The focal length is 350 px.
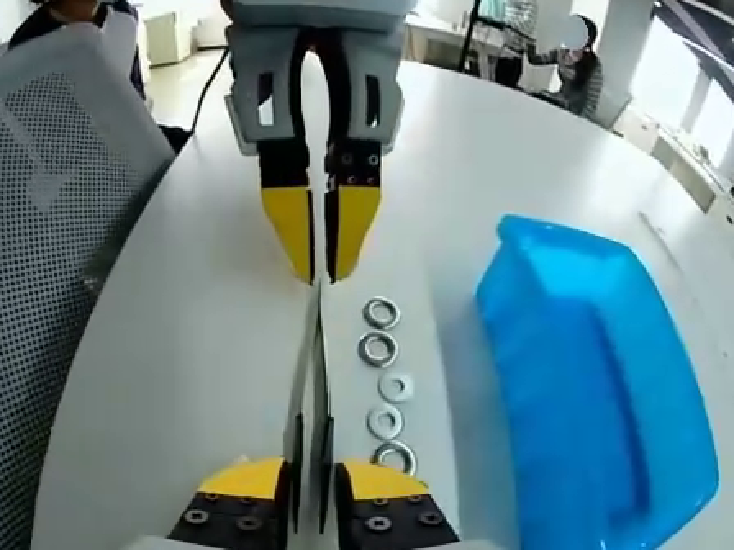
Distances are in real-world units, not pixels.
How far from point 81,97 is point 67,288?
0.141 metres

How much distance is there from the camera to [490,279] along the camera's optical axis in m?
0.177

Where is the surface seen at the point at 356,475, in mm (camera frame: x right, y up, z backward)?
(-2, -60, -92)

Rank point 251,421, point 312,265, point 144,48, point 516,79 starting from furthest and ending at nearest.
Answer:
point 144,48
point 516,79
point 312,265
point 251,421

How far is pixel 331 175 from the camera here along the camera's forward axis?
15.5cm

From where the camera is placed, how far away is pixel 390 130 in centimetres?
15.0

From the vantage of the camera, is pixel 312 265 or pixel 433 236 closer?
pixel 312 265

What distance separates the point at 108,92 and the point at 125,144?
0.048 meters

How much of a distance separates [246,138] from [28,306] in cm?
15.2

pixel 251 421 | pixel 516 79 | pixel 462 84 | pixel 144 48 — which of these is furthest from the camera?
pixel 144 48

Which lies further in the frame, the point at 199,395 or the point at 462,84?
the point at 462,84

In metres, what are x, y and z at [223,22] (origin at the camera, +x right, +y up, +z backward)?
(-1.584, 3.177, -3.139)

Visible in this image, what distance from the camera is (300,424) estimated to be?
0.127 metres

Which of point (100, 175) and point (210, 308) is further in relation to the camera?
point (100, 175)

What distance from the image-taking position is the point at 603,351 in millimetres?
185

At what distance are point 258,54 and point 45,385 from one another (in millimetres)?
204

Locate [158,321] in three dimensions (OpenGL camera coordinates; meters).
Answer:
(-0.102, -0.022, -0.147)

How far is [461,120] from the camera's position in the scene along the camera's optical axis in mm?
411

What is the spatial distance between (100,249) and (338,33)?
0.198 m

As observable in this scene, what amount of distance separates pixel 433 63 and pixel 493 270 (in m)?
2.769

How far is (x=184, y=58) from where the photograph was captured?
10.115ft

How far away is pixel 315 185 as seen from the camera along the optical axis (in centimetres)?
24.6

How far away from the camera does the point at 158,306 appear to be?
0.153 m
